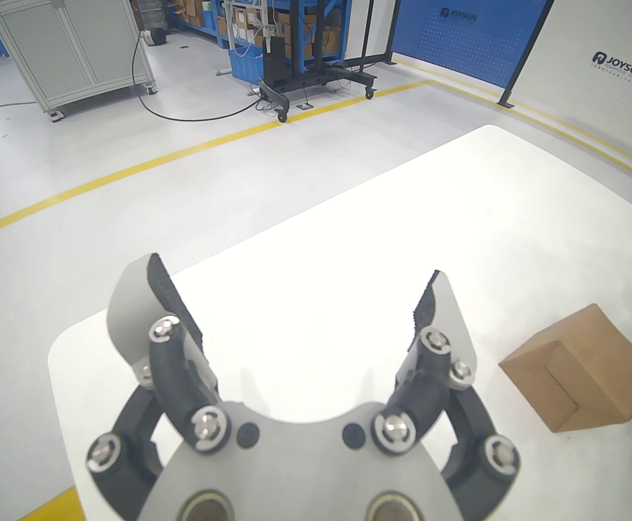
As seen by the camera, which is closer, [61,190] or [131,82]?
[61,190]

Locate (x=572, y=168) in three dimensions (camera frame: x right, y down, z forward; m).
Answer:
(0.605, -0.217, 0.562)

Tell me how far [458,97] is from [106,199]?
3.22 metres

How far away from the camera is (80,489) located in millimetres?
169

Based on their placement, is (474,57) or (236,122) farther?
(474,57)

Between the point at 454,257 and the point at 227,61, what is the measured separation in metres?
3.80

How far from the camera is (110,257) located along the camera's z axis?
1028mm

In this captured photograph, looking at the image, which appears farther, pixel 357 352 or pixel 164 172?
pixel 164 172

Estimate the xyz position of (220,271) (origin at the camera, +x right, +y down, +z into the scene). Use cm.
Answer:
(-12.2, 1.4, 31.2)

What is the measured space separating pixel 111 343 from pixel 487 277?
1.551ft

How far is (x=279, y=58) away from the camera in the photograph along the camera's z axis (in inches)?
73.20

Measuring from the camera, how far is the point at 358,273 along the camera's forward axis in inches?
13.01

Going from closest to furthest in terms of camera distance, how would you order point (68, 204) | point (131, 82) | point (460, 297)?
point (460, 297)
point (68, 204)
point (131, 82)

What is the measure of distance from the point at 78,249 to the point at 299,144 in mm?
1412

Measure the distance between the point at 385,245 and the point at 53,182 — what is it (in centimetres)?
199.0

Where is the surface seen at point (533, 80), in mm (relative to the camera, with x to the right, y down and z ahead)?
(2032, -1679, 2193)

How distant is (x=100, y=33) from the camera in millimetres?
1706

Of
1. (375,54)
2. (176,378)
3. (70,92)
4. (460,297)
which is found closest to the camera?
(176,378)

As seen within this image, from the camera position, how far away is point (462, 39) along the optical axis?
95.94 inches

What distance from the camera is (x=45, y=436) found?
62.6 centimetres

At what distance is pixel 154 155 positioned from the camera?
1.54m

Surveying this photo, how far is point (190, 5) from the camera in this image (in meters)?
3.50

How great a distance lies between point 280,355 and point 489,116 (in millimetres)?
2990
